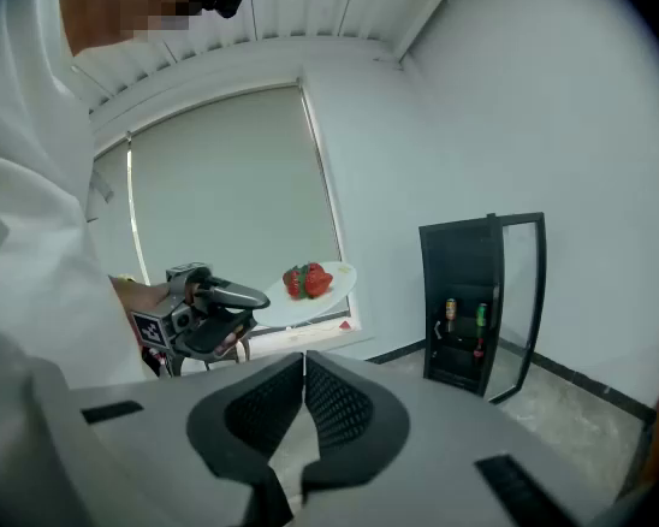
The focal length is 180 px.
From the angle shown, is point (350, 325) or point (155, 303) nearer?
point (155, 303)

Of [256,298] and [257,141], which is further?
[257,141]

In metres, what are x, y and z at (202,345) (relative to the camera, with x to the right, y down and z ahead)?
(-0.161, 0.106, 0.188)

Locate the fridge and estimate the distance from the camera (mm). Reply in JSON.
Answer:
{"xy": [465, 303], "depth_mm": 988}

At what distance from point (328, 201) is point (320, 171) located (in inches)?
10.16

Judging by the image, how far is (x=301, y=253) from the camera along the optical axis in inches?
55.48

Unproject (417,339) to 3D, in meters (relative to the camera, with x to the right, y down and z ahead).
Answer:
(0.791, 0.668, 1.475)

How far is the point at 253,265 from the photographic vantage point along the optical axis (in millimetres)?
1343

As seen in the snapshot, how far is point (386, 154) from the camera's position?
128.2cm

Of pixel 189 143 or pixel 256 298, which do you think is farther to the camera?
pixel 189 143

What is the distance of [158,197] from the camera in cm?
112.8

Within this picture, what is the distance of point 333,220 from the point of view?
4.633 feet

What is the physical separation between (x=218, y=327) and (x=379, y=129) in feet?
5.44

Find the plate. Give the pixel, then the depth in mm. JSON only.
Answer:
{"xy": [333, 284], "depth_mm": 225}

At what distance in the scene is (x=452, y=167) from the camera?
1.31 meters

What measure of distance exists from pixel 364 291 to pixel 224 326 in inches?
47.09

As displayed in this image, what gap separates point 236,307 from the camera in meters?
0.22

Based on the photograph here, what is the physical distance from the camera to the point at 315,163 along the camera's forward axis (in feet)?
4.46

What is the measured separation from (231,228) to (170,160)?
2.929ft
